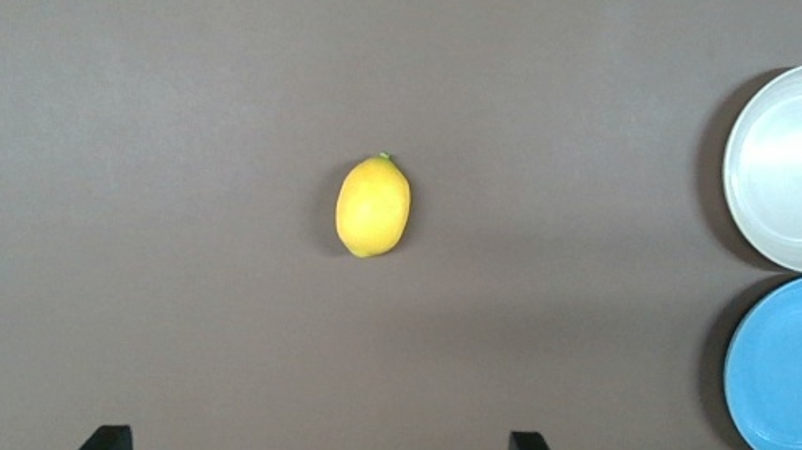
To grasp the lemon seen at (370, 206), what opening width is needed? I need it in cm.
Approximately 6.5 centimeters.
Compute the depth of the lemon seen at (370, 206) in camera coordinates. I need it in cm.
The camera is 53.5 centimeters from the lemon seen at (370, 206).
